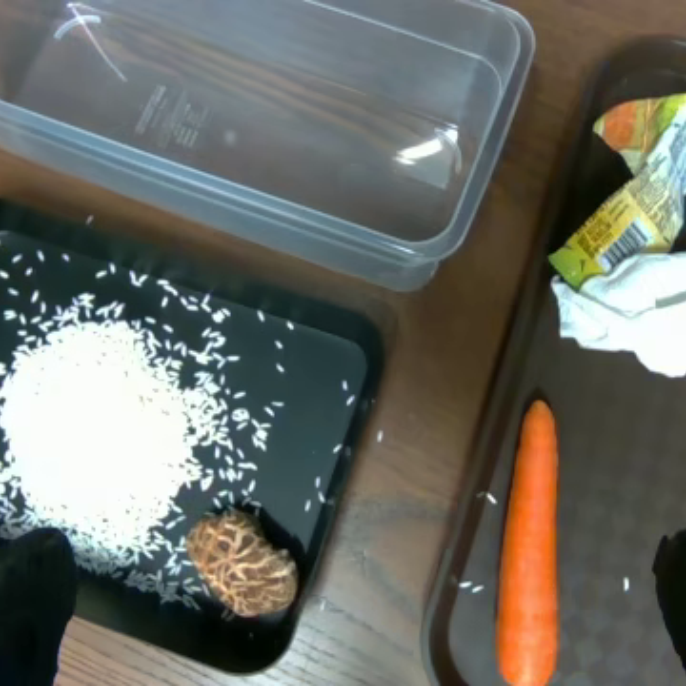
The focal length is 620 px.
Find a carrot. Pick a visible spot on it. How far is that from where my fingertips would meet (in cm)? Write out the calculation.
Where the fingertips would meet: pixel (364, 563), depth ≈ 9.5 cm
Carrot: pixel (528, 625), depth ≈ 30.0 cm
Forward = object depth - fingertip depth = 30.0 - 9.5 = 20.5 cm
Right of the fingertips ≈ 7.8 cm
Down from the fingertips ≈ 10.3 cm
Total distance = sqrt(forward^2 + right^2 + down^2) = sqrt(20.5^2 + 7.8^2 + 10.3^2) = 24.2 cm
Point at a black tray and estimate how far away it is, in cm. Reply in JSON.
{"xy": [237, 645], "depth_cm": 32.1}
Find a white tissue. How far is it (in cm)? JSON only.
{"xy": [639, 311], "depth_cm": 32.6}
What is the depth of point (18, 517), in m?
0.341
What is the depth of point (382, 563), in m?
0.334
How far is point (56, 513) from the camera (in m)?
0.341
